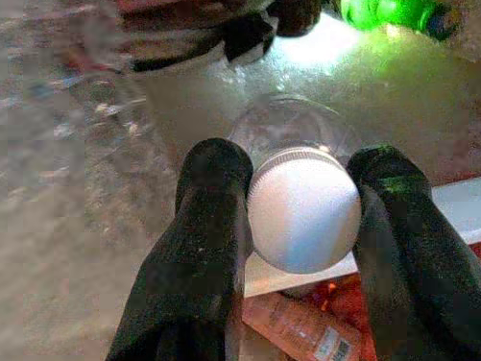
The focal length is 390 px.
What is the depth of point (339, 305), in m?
0.336
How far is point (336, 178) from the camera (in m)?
0.088
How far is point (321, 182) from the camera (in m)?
0.088
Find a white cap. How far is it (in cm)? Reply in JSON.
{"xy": [303, 203], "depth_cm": 8.7}
